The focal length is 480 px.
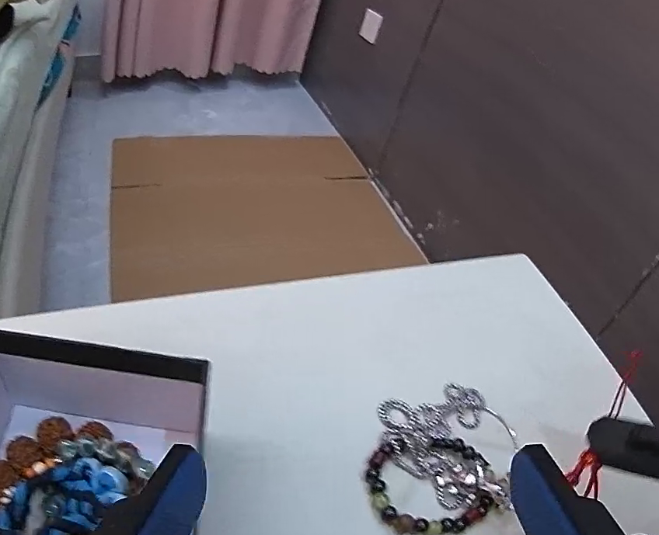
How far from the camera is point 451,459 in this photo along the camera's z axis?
0.230m

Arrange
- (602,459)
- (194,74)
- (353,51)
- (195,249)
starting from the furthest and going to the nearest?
(194,74)
(353,51)
(195,249)
(602,459)

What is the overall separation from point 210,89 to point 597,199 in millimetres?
1296

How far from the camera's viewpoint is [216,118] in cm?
137.9

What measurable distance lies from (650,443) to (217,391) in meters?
0.204

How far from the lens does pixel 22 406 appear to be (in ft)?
0.620

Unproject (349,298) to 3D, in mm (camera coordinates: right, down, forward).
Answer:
(13, 20, 303)

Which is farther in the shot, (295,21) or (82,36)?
(295,21)

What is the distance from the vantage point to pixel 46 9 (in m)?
0.698

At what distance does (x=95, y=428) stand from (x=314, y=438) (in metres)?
0.106

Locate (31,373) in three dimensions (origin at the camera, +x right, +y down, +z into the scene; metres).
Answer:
(-0.128, 0.041, 0.172)

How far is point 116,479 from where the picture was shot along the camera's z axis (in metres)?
0.159

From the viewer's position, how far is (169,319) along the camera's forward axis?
0.258 m

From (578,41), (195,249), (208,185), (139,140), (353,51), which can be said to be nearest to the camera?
(578,41)

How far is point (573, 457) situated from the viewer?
0.807 ft

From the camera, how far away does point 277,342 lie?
264mm

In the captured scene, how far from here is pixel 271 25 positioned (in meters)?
1.449

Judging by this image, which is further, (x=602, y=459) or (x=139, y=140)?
(x=139, y=140)

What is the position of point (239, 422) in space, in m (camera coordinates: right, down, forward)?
(-0.045, 0.075, 0.222)

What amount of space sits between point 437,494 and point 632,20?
0.731 metres

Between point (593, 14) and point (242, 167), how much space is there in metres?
0.884

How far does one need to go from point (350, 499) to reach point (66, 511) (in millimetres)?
128

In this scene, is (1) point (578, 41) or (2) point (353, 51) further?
(2) point (353, 51)
